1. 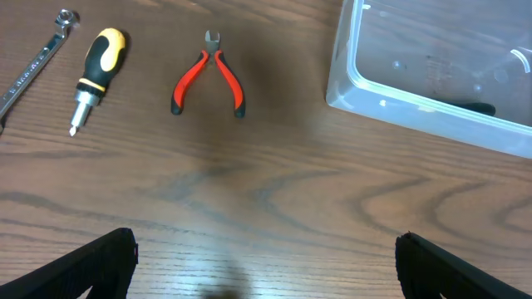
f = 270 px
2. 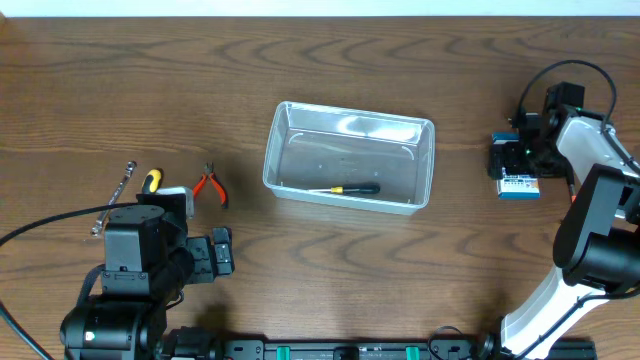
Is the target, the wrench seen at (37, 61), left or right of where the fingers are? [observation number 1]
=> left
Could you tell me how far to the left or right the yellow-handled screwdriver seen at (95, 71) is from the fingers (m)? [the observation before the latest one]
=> left 0.176 m
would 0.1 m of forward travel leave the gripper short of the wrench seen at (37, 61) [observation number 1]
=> yes
